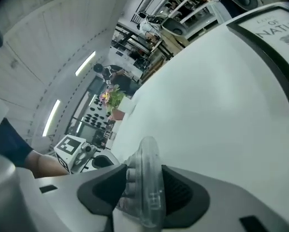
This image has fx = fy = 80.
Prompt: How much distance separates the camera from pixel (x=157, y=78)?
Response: Close to 0.31 meters.

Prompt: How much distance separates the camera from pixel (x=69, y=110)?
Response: Close to 3.28 meters.

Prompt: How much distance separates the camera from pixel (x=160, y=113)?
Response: Close to 0.18 meters.

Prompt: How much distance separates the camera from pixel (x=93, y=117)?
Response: Close to 4.00 meters.

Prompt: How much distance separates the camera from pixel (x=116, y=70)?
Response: Close to 1.60 meters.

